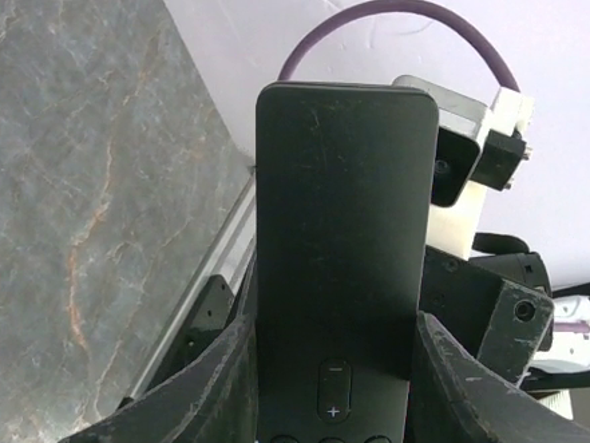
A string stretched from the point at (506,149) to the point at (119,272) would measure 36.4 cm.
The range offset of the point at (119,272) beyond the point at (502,387) is 40.1 cm.
The camera's distance to the point at (190,372) comes out to 10.2 cm.
Of the point at (365,74) and the point at (506,149), nearest the camera position is the point at (506,149).
Between the point at (194,301) and the point at (277,265), the one lying at greater depth is the point at (194,301).
